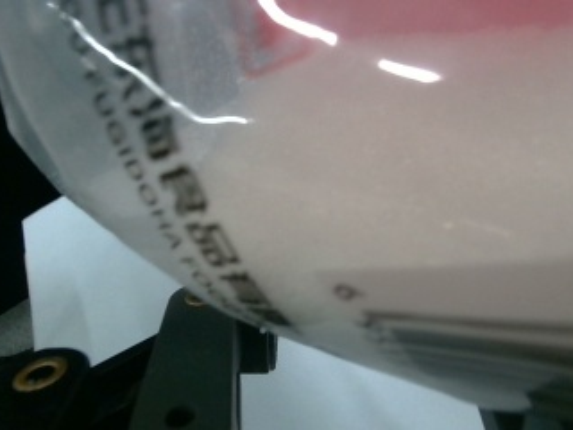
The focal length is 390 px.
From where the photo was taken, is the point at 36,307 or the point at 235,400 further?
the point at 36,307

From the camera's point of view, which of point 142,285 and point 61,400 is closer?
point 61,400

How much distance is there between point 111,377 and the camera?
7.2cm

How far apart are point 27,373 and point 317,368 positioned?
0.135 meters

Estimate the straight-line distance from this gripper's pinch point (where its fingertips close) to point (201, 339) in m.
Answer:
0.053

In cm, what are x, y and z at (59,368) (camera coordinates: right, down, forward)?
(-3.8, 2.6, 6.8)

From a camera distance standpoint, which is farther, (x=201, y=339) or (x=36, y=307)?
(x=36, y=307)

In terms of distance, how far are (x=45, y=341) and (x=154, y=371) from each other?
0.233 metres

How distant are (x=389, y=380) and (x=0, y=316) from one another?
57.33 inches

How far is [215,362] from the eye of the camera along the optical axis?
66 mm

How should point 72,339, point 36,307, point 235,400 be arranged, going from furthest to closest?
point 36,307 > point 72,339 > point 235,400

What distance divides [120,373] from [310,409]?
0.386 ft

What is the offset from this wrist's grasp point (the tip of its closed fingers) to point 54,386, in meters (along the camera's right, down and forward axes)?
(-0.052, 0.021, -0.048)

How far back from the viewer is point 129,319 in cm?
23.9

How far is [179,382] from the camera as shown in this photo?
0.204 ft

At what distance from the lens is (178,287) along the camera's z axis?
0.244 m

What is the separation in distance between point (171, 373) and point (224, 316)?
0.056ft

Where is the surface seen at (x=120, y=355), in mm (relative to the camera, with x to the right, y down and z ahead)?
(-31, 27, 75)

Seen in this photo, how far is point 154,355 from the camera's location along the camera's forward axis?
6.7 centimetres

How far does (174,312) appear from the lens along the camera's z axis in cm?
7.9

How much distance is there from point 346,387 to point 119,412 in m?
0.123

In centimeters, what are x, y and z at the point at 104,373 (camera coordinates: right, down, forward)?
(-3.2, 2.8, 7.1)

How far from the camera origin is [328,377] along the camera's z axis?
0.175 meters

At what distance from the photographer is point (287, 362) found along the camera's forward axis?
186 mm

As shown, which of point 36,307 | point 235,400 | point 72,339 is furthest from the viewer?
point 36,307

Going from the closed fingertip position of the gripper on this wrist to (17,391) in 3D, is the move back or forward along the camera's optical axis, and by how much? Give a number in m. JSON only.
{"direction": "back", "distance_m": 0.049}
